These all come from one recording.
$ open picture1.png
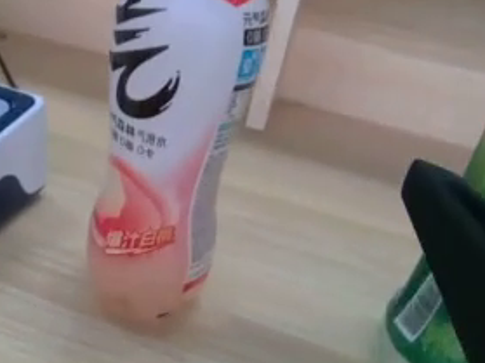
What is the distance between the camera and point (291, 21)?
Approx. 526 mm

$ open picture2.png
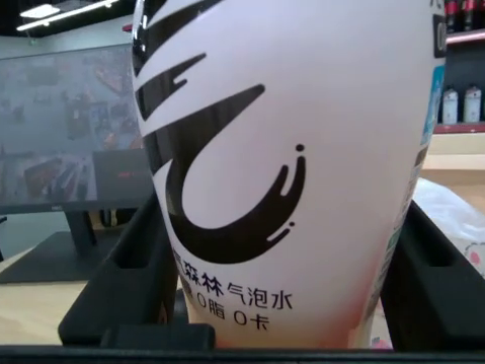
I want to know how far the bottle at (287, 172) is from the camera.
Approx. 62 mm

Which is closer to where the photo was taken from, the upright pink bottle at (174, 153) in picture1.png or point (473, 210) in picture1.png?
Point (473, 210) in picture1.png

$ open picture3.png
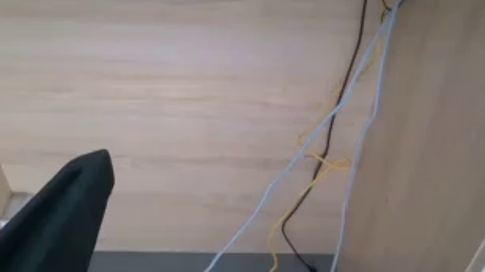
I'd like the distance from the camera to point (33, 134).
Approx. 1096 mm

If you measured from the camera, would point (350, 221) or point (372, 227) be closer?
Point (372, 227)

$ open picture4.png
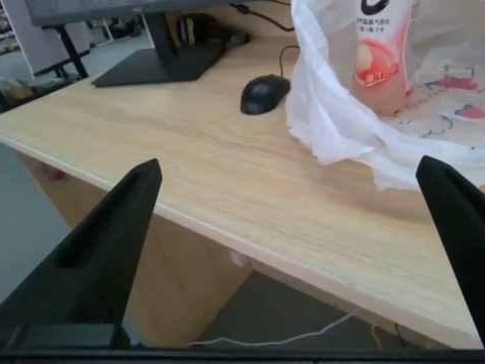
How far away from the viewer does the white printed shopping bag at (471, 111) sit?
Approx. 343 mm

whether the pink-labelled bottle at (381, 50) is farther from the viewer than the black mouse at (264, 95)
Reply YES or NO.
NO

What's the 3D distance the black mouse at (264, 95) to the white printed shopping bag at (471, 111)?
Approx. 246 mm

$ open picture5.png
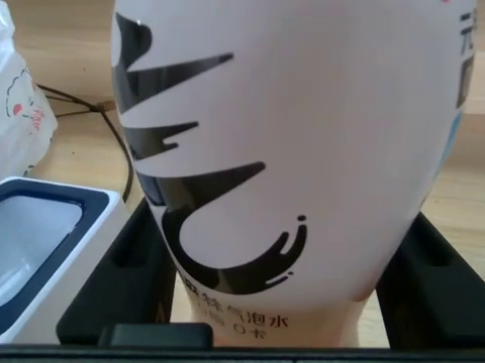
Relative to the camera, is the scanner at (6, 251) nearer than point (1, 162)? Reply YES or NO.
YES

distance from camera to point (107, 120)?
Approx. 471 mm

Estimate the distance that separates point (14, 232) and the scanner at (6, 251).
Approx. 14 mm

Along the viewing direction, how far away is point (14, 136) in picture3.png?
Approx. 1102 mm

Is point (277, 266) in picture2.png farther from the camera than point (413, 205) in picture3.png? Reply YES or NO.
NO

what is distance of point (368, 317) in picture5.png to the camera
Approx. 199 mm

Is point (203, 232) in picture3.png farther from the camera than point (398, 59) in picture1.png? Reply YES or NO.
YES

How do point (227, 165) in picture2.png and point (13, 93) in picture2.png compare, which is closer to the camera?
Point (227, 165) in picture2.png

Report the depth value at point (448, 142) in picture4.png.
Approx. 280 mm

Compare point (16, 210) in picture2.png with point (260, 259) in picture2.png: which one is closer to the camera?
Point (260, 259) in picture2.png

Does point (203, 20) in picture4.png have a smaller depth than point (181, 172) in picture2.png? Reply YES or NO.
NO

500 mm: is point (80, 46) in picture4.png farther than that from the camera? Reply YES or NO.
YES

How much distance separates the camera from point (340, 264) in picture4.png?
Approx. 232 mm

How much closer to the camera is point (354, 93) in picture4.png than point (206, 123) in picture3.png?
677 mm

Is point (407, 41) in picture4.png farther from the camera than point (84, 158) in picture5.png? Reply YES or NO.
NO

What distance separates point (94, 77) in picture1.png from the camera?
Approx. 577 mm

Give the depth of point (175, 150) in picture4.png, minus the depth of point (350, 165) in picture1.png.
-117 mm

